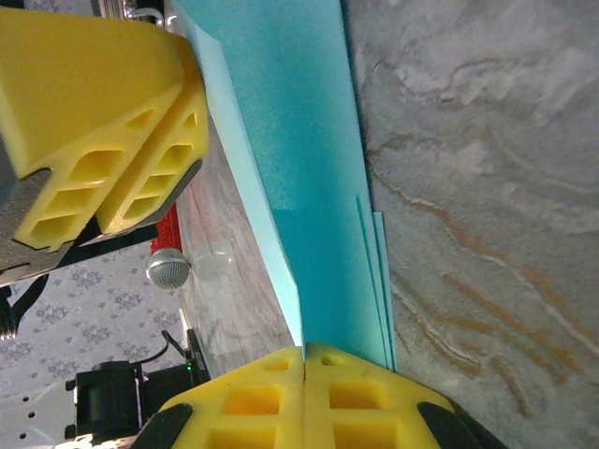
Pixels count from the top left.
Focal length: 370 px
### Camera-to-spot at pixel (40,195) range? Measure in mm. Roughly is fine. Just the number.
80

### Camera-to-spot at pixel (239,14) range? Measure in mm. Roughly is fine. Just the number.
75

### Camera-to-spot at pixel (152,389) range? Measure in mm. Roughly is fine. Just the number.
434

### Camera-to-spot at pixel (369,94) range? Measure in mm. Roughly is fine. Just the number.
77

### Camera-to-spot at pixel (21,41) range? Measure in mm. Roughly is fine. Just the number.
72

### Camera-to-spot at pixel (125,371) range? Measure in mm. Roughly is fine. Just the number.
430

